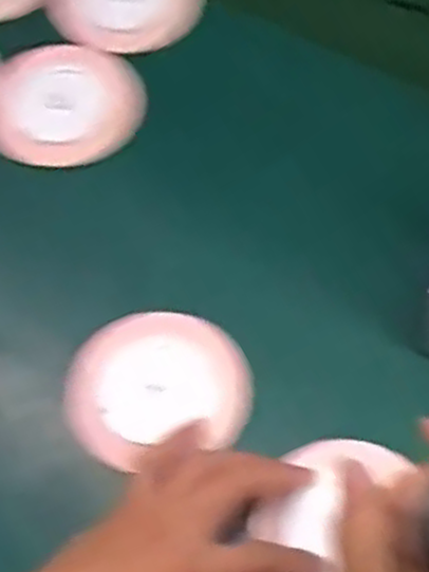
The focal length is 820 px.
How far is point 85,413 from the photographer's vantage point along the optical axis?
1.651 feet

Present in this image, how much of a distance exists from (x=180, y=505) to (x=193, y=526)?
1.3 cm

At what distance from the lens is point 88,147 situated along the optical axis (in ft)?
1.910

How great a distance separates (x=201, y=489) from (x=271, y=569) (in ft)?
0.184

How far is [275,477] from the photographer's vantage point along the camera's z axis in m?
0.455

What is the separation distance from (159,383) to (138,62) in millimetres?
247

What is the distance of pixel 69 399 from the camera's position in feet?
1.646

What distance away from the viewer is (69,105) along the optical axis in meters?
0.601

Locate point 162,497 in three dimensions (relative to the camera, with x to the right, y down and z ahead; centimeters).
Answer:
(-2.8, 11.5, 44.1)

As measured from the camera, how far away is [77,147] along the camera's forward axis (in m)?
0.583

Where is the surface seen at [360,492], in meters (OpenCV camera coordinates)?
(0.052, 0.073, 0.284)

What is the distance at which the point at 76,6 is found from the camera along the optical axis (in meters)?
0.614

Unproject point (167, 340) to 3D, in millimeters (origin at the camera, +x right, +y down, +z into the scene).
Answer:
(-29, 35, 516)

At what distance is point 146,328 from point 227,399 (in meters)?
0.068

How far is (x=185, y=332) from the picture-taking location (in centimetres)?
52.0

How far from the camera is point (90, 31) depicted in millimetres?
625
